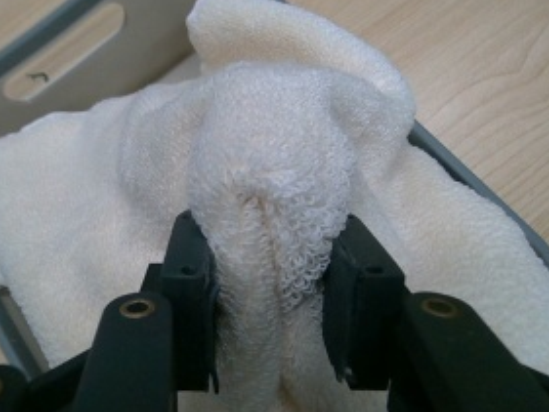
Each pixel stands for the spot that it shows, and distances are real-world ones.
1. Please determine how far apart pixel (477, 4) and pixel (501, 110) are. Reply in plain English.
My estimate is 78 mm.
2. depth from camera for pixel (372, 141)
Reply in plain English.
133 mm, roughly.
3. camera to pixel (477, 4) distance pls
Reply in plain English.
I'd say 304 mm.
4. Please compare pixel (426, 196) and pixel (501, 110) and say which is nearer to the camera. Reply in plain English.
Pixel (426, 196) is nearer the lens.
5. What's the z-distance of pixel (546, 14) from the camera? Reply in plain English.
That's 300 mm.
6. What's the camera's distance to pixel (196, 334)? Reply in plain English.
I'd say 77 mm.
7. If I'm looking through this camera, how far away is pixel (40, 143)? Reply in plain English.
183 mm from the camera.
